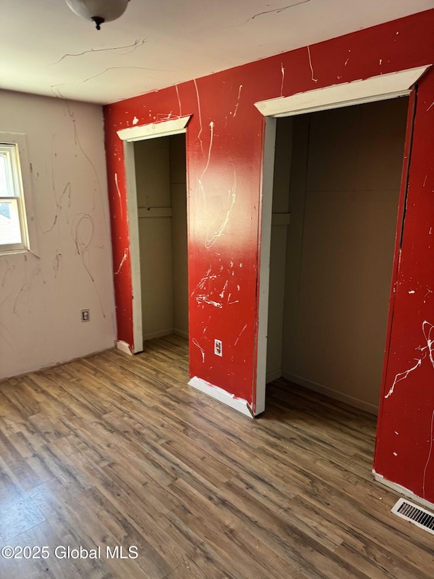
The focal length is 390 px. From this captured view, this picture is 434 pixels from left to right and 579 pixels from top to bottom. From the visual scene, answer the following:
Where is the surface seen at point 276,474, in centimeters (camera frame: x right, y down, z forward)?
(34, 105, 220)

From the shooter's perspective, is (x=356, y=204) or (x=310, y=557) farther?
(x=356, y=204)

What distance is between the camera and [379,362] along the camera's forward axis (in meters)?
2.78

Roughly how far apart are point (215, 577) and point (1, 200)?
3009mm

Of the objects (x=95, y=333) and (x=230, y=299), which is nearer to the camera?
(x=230, y=299)

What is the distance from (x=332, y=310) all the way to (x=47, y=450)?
2206 mm

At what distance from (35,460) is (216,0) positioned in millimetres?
2564

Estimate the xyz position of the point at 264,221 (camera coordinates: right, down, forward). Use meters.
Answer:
(0.31, -0.44, 2.48)

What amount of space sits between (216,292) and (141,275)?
1534 mm

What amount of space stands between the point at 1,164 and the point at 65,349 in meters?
1.69

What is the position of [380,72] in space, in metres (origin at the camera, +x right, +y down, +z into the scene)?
(0.78, -1.03, 1.83)

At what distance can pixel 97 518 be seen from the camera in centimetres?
189

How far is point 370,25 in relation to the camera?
181 centimetres

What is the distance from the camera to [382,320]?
8.97 feet

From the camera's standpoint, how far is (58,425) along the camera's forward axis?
2.67m

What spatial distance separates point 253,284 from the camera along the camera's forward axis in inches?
102

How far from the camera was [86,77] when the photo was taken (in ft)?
8.64

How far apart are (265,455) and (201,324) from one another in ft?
3.58

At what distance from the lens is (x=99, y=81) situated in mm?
2725

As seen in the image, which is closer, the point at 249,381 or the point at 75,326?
the point at 249,381

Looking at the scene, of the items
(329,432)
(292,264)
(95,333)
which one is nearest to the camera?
(329,432)

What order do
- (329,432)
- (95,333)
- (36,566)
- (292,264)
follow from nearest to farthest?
1. (36,566)
2. (329,432)
3. (292,264)
4. (95,333)

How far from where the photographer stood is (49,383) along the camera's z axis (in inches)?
129
